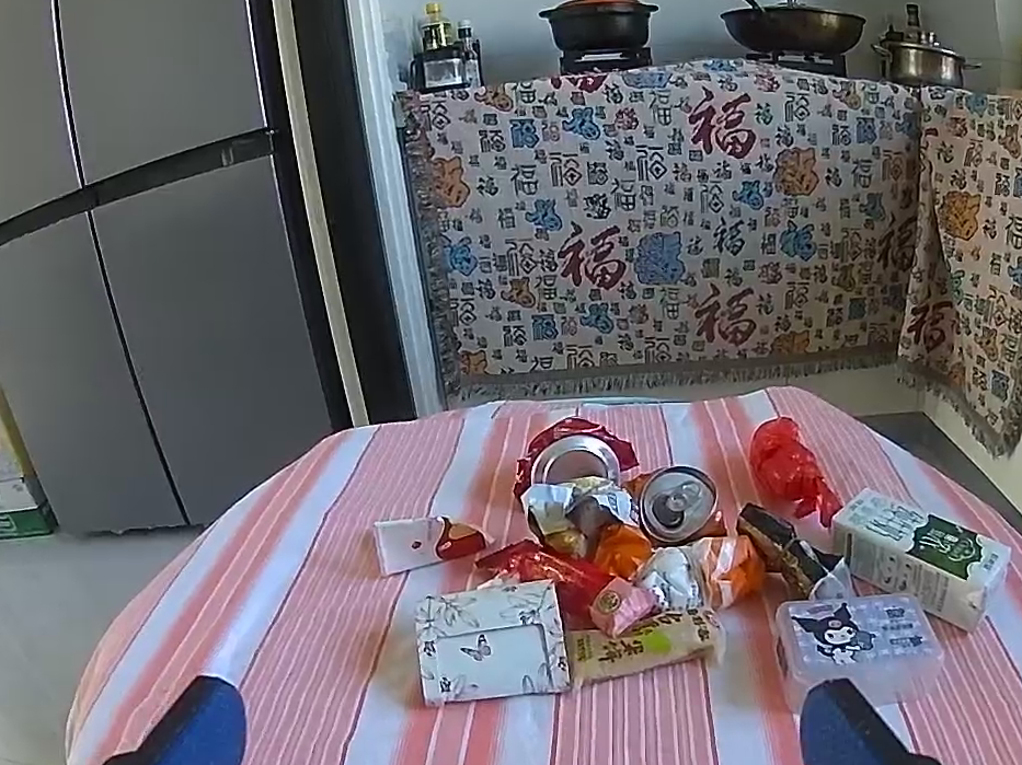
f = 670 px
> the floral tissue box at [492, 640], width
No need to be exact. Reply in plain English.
I'd estimate 3 in.
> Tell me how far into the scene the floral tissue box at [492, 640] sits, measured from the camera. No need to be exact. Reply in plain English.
It's 14 in away.
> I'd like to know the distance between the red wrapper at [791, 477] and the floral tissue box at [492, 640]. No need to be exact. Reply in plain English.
I'd say 10 in.
